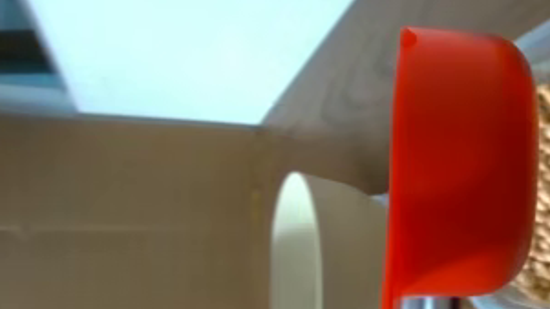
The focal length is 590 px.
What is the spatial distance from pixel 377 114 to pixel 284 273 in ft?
0.59

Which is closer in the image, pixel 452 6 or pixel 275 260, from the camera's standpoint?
pixel 452 6

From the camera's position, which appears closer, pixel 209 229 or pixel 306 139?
pixel 306 139

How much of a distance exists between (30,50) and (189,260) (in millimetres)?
474

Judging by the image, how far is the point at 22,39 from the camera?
1133 millimetres

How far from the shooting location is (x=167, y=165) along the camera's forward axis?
1.24 metres

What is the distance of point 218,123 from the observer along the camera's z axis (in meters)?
1.27

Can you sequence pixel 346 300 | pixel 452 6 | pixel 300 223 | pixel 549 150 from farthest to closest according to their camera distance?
1. pixel 300 223
2. pixel 452 6
3. pixel 346 300
4. pixel 549 150

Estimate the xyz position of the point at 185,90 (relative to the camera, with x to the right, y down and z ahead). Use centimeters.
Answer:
(-14.6, -10.8, 106.9)

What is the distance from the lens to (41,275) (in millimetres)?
1188

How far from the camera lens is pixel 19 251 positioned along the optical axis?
119.0cm

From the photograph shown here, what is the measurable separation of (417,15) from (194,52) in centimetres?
44.6

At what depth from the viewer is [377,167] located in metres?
0.58

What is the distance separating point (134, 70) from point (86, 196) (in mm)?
351

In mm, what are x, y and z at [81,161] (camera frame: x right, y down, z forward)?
(-363, 17, 1225)

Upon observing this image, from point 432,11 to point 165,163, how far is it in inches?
33.50

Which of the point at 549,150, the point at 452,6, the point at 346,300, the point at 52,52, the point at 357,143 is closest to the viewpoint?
the point at 549,150

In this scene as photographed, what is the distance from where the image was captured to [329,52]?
2.510ft

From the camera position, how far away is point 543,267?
22.4 cm

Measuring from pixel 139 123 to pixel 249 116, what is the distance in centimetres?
21.8

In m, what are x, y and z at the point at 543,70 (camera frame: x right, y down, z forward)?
(0.109, -0.035, 0.229)

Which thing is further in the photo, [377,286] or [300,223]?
[300,223]

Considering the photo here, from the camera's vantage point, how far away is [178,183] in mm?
1240
